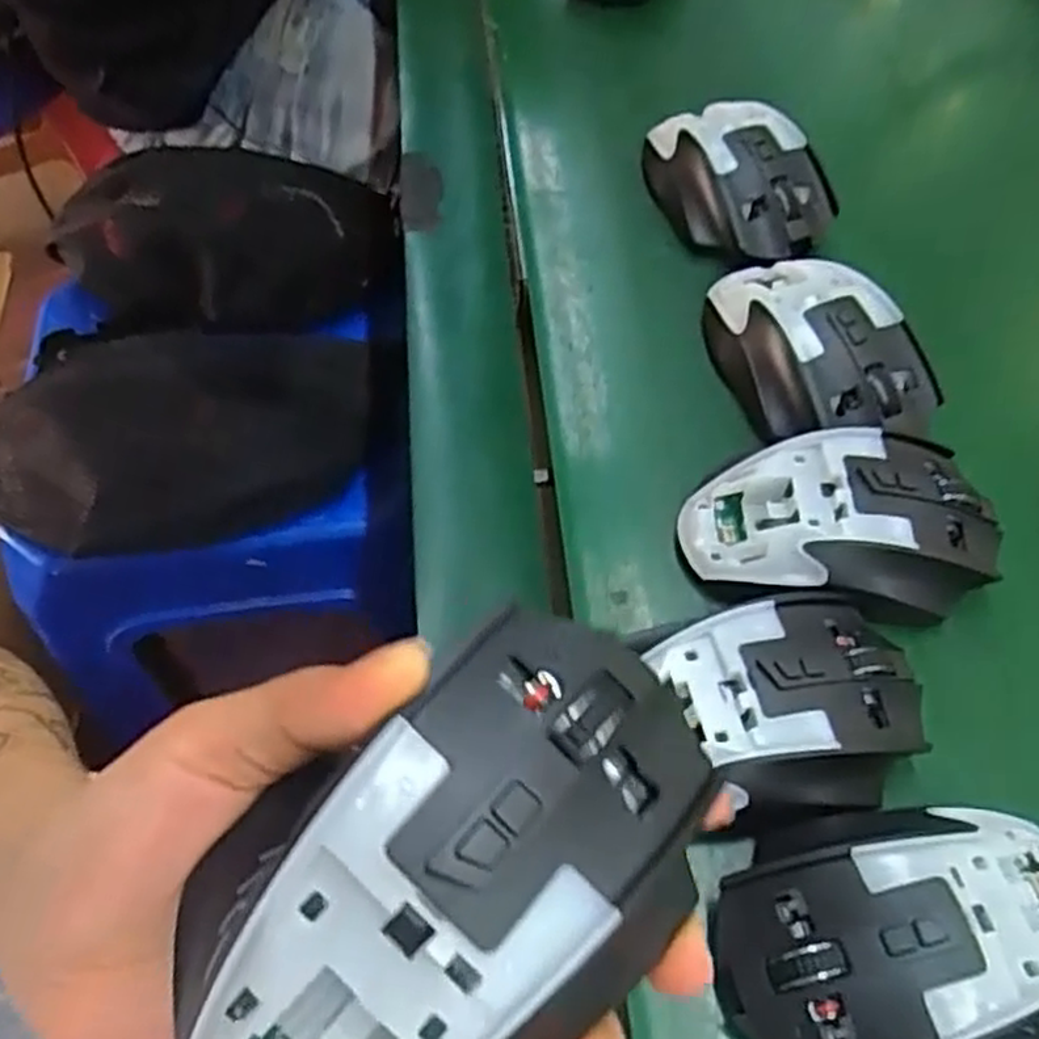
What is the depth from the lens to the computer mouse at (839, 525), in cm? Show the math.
Opposite edges: (677, 514), (999, 577)
Actual size across the line of sight ≈ 12.2 cm
Apparent size = √((999 − 677)² + (577 − 514)²) = 328 px
Focal length ≈ 900 px
Depth = focal length × actual size / apparent size = 900 × 12.2 / 328 = 33.5 cm
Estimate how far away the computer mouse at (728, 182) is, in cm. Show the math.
Opposite edges: (645, 182), (828, 182)
Actual size across the line of sight ≈ 9.1 cm
Apparent size = 828 − 645 = 183 px
Depth = focal length × actual size / apparent size = 900 × 9.1 / 183 = 44.8 cm
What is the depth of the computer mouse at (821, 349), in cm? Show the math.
Opposite edges: (707, 349), (923, 351)
Actual size across the line of sight ≈ 9.2 cm
Apparent size = √((923 − 707)² + (351 − 349)²) = 216 px
Depth = focal length × actual size / apparent size = 900 × 9.2 / 216 = 38.3 cm
